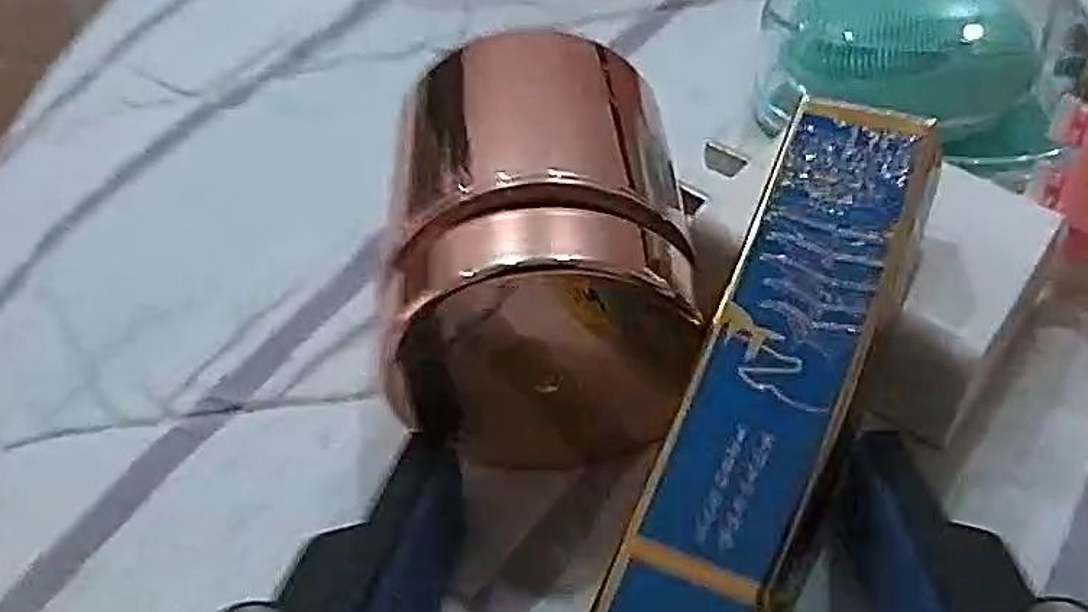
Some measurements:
<question>relative to the rose-gold tin at pixel (530, 240), is the teal dome left or right in the picture?</question>
<answer>Right</answer>
<question>In this wrist-camera shot, is the white carton at pixel (970, 284) to the right or the left of the rose-gold tin at pixel (530, 240)?</question>
<answer>Right</answer>
<question>Looking at the teal dome, would the rose-gold tin at pixel (530, 240) have to come closer to the camera or go farther from it to end up there?</question>
<answer>Farther</answer>
<question>The white carton at pixel (970, 284) is the goal: which vertical direction on screen gets the teal dome there?</question>
<answer>Down</answer>
